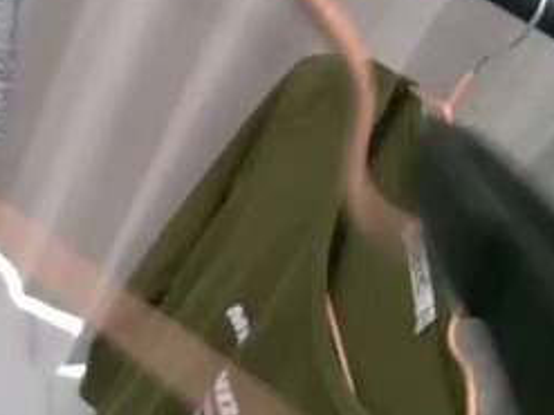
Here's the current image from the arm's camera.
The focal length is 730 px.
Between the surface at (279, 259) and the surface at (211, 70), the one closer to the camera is the surface at (279, 259).
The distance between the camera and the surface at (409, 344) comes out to 40.8 centimetres.
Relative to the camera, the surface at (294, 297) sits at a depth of 48.8 centimetres.
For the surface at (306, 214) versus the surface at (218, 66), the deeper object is the surface at (218, 66).
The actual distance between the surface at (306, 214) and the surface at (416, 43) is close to 55.1 centimetres.
